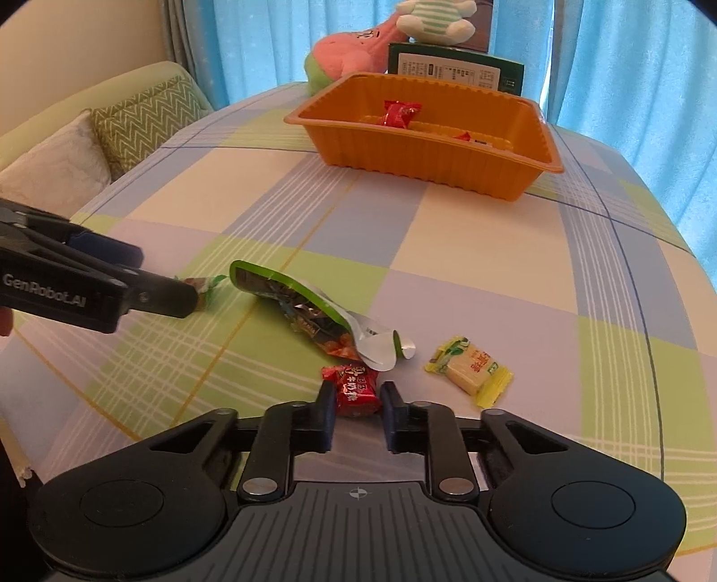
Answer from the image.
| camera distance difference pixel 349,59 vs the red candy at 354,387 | 30.4 cm |
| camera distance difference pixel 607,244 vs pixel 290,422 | 18.4 cm |
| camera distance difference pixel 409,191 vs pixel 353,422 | 14.5 cm |
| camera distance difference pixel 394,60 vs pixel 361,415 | 24.3 cm |
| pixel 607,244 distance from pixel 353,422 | 30.3 cm |
